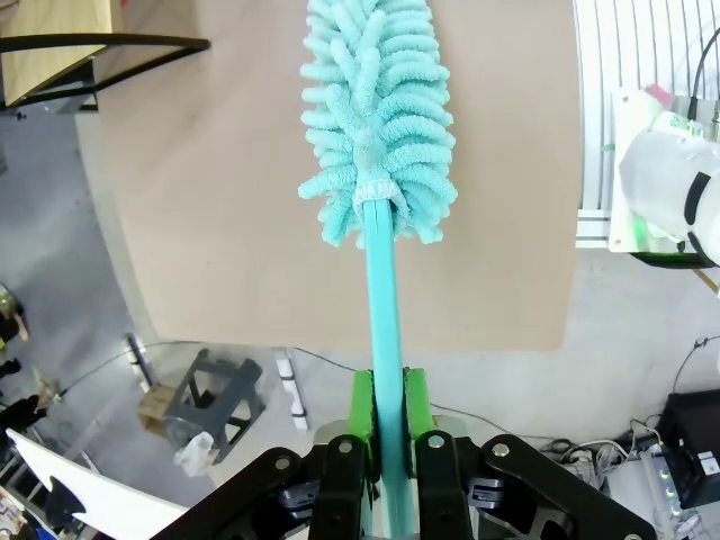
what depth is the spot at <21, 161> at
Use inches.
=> ~60 inches
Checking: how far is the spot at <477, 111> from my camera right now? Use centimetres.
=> ~37 centimetres
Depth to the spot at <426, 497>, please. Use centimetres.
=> ~8 centimetres
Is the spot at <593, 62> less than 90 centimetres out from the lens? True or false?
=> true
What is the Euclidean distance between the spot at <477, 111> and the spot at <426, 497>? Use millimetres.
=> ~375 millimetres
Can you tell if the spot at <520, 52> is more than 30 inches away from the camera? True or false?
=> false
